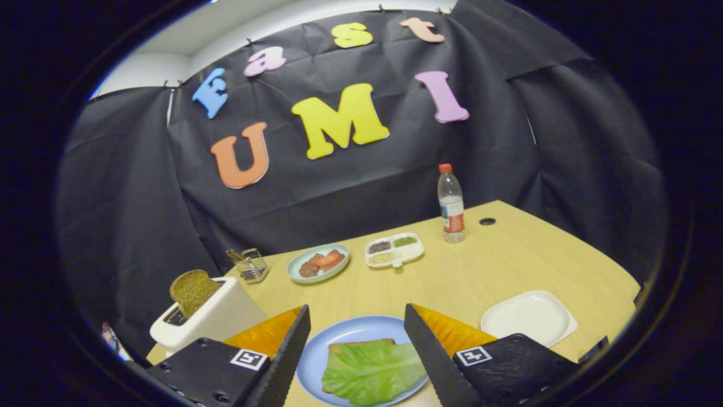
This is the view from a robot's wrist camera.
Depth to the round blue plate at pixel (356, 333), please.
27.9 cm
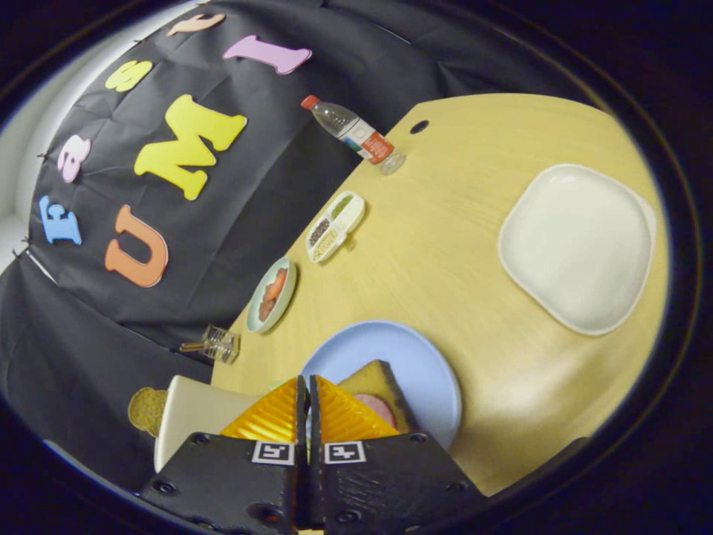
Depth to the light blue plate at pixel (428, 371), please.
17.7 cm
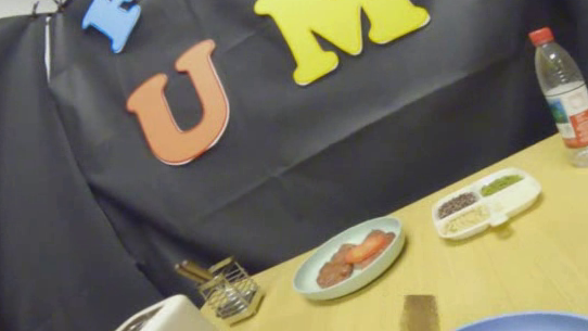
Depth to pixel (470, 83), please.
70.4 cm
